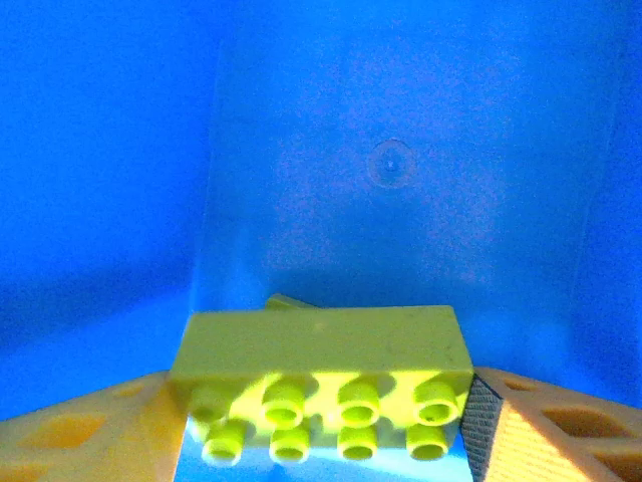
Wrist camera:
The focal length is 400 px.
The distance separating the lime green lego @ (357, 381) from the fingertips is 13 mm.
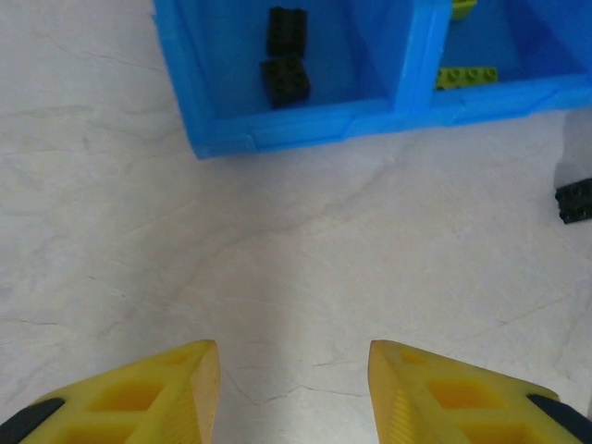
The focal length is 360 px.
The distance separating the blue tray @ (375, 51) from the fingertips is 241 mm.
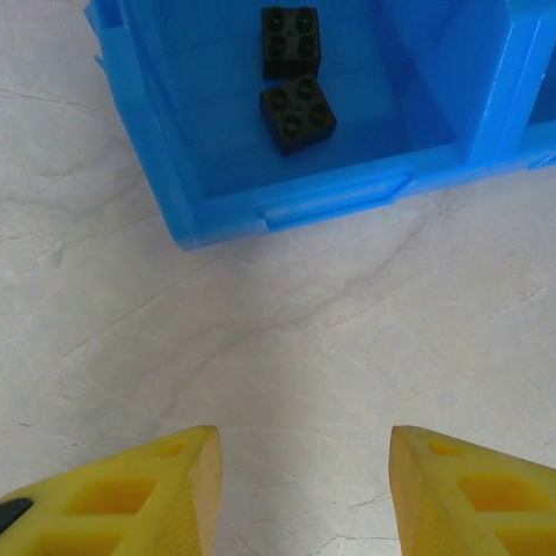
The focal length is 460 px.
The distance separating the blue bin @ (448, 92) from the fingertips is 184 mm.
